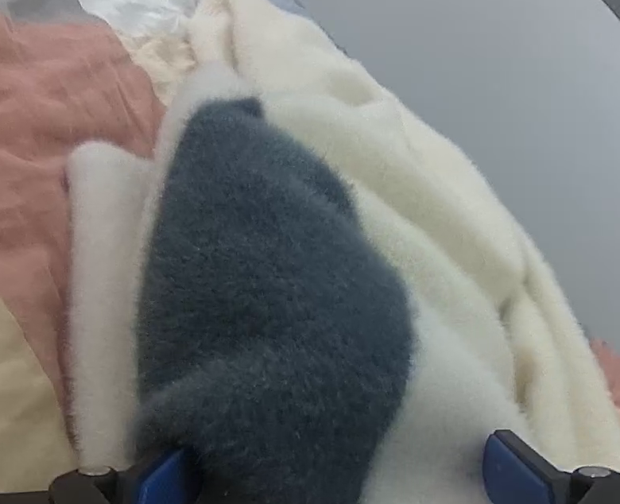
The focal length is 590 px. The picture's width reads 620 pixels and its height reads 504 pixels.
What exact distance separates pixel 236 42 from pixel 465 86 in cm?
131.1

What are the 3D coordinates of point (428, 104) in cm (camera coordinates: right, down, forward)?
(33.4, -42.5, 164.8)

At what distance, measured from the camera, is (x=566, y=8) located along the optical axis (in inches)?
56.95

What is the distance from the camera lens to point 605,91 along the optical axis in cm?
147.1

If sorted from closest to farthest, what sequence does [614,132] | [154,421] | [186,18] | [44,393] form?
[154,421] < [44,393] < [186,18] < [614,132]

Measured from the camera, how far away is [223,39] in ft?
1.418

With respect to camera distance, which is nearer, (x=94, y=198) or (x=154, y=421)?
(x=154, y=421)

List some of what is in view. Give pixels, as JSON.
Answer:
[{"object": "dark blue-grey band", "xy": [266, 313]}, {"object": "large garment", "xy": [428, 184]}]

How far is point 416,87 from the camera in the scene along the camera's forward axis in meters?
1.646

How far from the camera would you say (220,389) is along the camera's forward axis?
127 millimetres

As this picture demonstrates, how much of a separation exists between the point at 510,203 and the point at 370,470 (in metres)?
1.624

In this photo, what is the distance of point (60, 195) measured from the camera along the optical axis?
22.5 centimetres

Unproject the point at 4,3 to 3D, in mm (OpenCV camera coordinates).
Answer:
(-168, -139, 276)

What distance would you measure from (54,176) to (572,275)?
5.413 ft

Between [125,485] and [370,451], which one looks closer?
[125,485]

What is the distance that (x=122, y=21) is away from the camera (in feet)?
1.226

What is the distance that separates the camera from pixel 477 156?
163.8 centimetres

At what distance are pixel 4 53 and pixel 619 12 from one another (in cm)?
162.4
